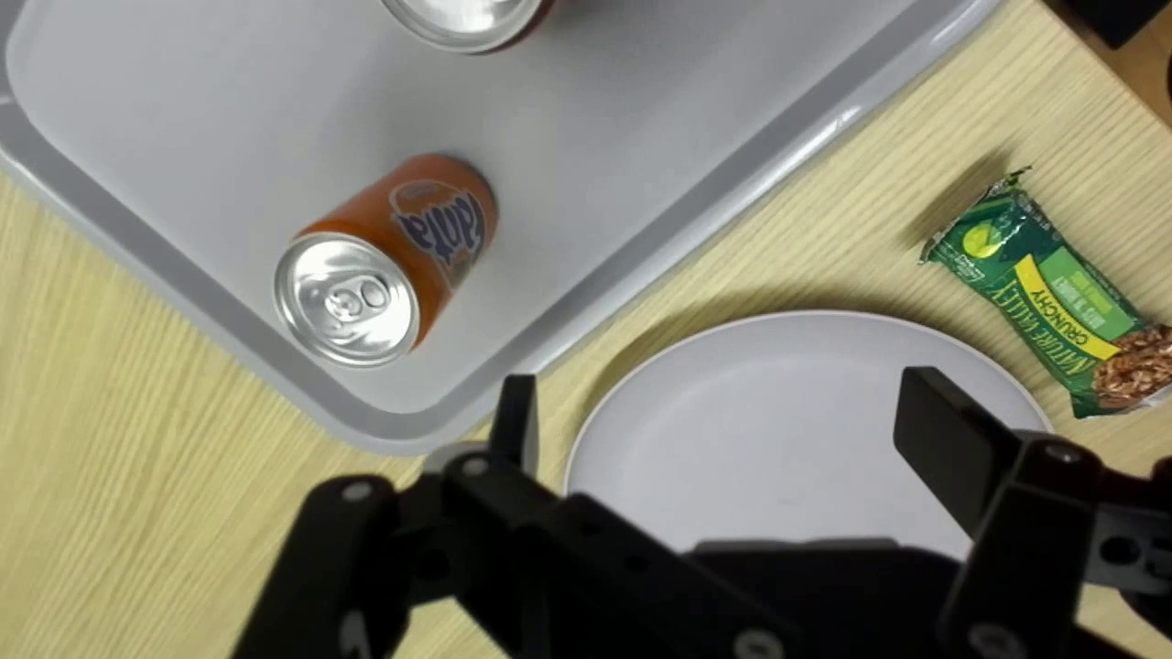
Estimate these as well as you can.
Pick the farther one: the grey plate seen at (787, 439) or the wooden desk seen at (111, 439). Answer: wooden desk
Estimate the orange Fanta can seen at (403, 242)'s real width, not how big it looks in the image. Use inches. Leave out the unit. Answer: 2.2
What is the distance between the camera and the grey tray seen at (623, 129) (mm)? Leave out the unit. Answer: 297
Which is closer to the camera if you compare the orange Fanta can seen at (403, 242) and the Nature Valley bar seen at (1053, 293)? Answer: orange Fanta can
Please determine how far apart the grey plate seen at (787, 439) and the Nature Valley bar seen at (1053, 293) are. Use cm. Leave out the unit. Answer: 14.2
